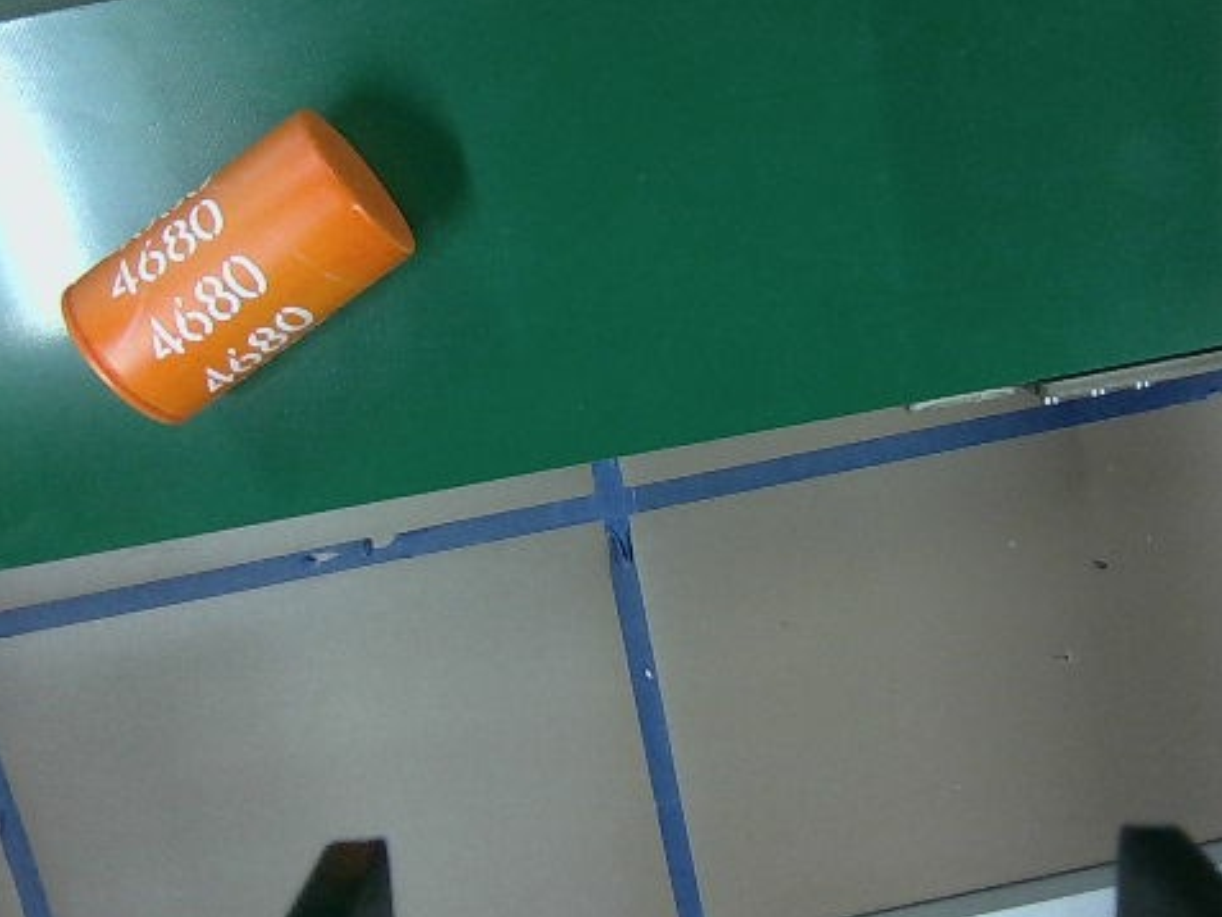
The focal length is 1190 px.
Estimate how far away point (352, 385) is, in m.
0.344
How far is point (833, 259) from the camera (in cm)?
34.2
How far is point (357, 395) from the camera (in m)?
0.345
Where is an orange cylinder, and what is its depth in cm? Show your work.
Pixel: (290, 231)
Edges: (98, 375), (370, 171)
Size in the image = sqrt((370 - 98)^2 + (375 - 171)^2) = 340 px
Real size: about 9.1 cm
Depth = focal length * real size / size in the image = 1190 * 9.1 / 340 = 31.9 cm
